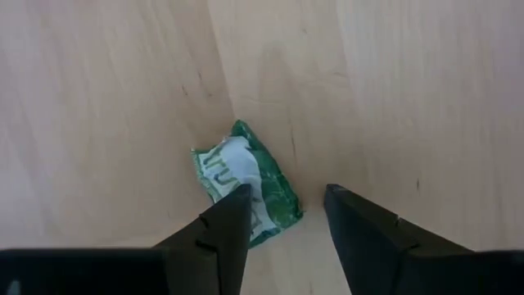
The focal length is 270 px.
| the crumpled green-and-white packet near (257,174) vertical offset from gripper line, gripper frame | Up by 1 cm |
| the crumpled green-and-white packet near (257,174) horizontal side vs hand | Left |
